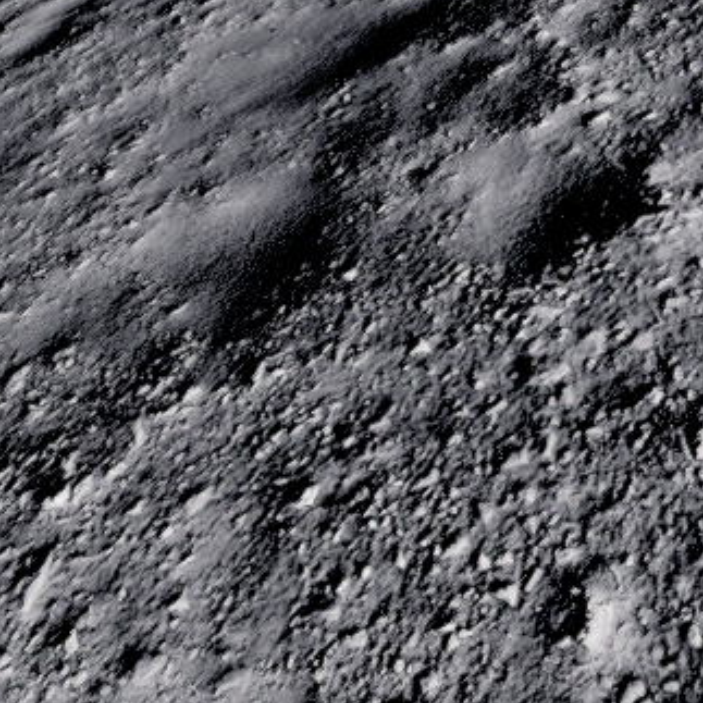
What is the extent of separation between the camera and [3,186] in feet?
13.4

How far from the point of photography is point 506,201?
8.75ft

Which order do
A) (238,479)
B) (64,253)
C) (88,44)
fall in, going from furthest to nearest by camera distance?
(88,44)
(64,253)
(238,479)

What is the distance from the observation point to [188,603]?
1.88m

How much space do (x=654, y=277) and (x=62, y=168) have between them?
3.24 meters

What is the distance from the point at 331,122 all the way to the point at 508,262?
1455 mm

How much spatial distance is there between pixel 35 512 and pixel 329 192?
172 cm

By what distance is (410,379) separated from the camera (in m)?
2.20

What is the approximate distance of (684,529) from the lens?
162cm

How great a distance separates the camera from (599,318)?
2.14 m

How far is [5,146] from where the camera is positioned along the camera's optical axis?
14.7 ft

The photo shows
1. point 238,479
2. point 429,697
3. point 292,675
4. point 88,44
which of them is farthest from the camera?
point 88,44

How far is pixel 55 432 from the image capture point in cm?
254

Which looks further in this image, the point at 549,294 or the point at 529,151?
the point at 529,151

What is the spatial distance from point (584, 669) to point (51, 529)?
166 cm

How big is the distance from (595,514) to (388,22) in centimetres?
327

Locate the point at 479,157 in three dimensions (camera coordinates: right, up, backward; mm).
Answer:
(532, 778, -2911)

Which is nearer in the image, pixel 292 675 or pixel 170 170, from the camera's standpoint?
pixel 292 675

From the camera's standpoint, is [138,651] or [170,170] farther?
[170,170]

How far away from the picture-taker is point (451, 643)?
1.60 metres

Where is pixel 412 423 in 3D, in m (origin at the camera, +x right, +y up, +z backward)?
(0.19, -0.22, -2.08)

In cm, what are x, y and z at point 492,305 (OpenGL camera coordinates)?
(47, 14, -231)

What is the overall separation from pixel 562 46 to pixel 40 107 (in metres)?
3.33
